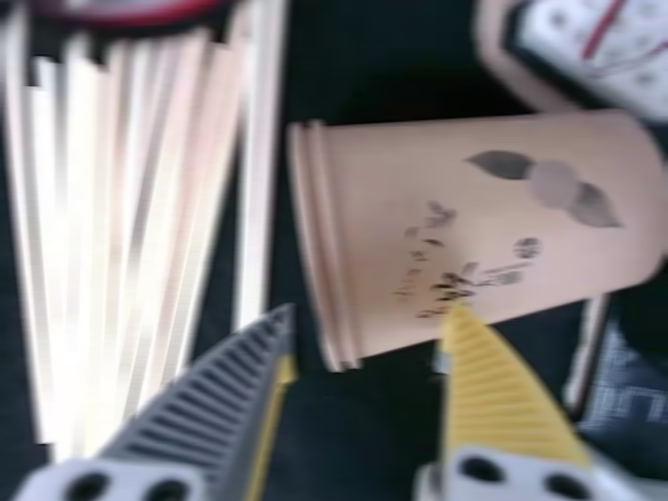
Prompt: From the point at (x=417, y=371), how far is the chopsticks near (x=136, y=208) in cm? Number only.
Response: 12.8

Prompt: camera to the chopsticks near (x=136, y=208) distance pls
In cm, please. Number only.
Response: 18.8

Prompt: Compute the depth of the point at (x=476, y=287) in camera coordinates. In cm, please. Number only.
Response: 13.3

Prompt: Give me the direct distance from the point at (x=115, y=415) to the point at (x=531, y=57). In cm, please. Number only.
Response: 21.1

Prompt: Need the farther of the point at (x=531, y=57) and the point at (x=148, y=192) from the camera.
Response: point at (x=148, y=192)

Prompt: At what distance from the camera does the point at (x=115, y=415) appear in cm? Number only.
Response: 20.3

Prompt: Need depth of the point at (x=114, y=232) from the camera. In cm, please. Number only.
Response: 19.1

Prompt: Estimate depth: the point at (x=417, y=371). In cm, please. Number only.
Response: 18.9

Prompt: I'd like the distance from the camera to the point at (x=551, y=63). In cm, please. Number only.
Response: 15.7

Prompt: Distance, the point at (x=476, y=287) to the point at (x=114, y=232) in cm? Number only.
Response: 14.1

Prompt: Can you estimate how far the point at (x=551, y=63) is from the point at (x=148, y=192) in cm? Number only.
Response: 15.2

